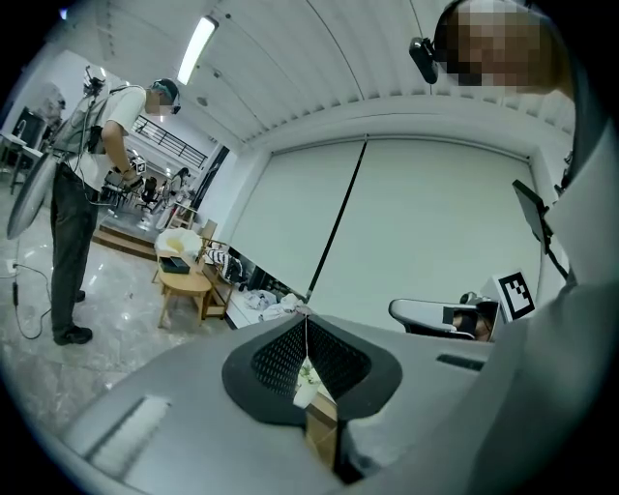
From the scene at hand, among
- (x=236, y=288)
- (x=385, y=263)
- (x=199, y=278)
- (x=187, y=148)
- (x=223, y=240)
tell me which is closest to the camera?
(x=385, y=263)

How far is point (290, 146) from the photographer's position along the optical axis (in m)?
2.18

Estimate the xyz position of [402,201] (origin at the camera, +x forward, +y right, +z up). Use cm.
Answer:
(107.0, 78.3, 36.2)

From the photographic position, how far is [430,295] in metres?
0.79

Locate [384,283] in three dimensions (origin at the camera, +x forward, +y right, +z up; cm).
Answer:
(99.0, 55.8, -28.7)

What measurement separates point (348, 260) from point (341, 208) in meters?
0.52

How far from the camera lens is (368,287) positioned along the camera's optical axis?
41.17 inches

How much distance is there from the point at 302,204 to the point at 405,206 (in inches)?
42.16

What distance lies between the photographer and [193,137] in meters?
3.72

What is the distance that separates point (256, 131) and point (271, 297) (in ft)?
9.98

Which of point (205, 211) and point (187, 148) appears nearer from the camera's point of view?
point (205, 211)

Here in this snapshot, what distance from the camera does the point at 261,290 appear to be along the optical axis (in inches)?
67.46

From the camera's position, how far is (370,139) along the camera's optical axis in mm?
1407

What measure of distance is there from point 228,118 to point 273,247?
279.8cm

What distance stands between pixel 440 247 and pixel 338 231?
0.84 m

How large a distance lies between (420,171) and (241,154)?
3.50 metres

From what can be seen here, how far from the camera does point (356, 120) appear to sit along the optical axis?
4.361ft

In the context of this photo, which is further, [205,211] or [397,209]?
[205,211]

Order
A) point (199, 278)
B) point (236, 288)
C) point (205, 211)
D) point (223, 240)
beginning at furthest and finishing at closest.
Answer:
point (205, 211) > point (223, 240) > point (236, 288) > point (199, 278)

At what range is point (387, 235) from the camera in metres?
1.08

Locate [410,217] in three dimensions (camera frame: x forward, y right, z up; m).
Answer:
(1.009, 0.803, 0.220)

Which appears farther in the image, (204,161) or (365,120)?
(204,161)

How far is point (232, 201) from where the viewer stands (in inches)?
89.80
